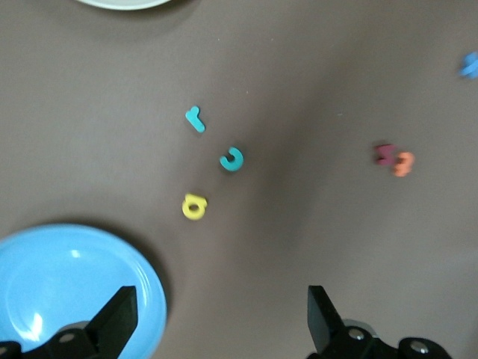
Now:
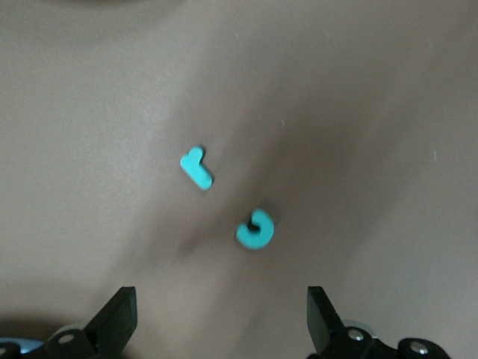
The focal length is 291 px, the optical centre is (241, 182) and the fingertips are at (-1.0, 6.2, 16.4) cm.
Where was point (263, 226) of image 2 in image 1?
[236, 157]
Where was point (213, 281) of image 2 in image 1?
[206, 189]
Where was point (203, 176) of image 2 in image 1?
[199, 125]
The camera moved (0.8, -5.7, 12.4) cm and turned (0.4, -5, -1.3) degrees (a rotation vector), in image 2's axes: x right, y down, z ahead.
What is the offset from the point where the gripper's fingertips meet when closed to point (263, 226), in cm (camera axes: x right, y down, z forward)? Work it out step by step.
Same point in image 1: (236, 157)
Lens distortion: small
Without the rotation = (236, 157) rotated by (-0.4, 5, 1.3) degrees = (262, 159)
Shift in y = 159 - 226 = -67 px
Pixels from centre = 159 - 182 = -23 px
Depth = (focal length * move down - pixels from centre * move ahead) / shift = (291 * (-5.7) - (-23) * 12.4) / (-67) = (-1658.7 - (-285.2)) / (-67) = -1373.5 / (-67) = 20.5 cm
Right of the camera = (x - centre x) * depth / focal length = (263 - 241) * 20.5 / 291 = 1.5 cm
Down from the camera = (y - centre y) * depth / focal length = (226 - 182) * 20.5 / 291 = 3.1 cm
From the fingertips = (right, down, depth) - fingertips = (1.5, 3.1, 20.5) - (-1.0, 6.2, 16.4) = (2.5, -3.1, 4.1) cm
Would the fingertips close on that exact spot? no
